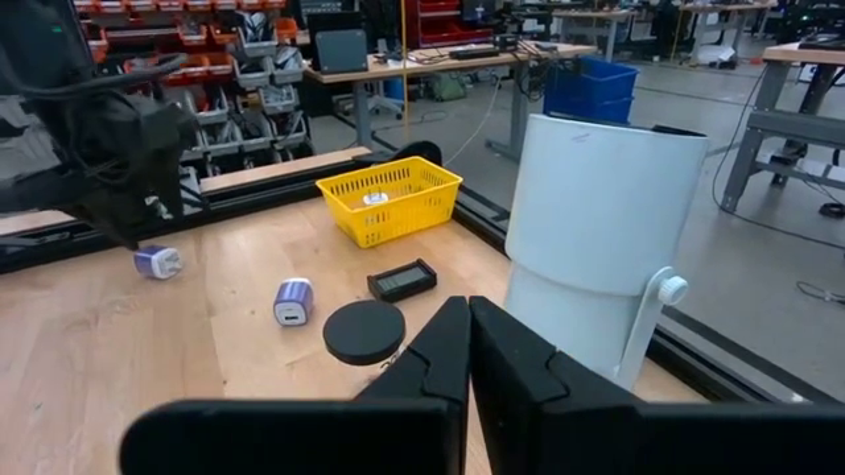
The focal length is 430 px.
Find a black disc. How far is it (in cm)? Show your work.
Position in the image: (365, 325)
Edge pixels: (324, 332), (404, 332)
Size in the image = 404 - 324 = 80 px
Actual size ~ 4.6 cm
Distance = focal length * actual size / size in the image = 430 * 4.6 / 80 = 24.7 cm
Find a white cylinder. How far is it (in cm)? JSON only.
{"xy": [609, 176], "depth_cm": 22.8}
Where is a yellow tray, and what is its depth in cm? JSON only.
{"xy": [409, 182], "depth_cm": 61.3}
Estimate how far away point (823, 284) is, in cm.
167.0
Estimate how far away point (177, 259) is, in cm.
47.2
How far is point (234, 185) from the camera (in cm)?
65.2
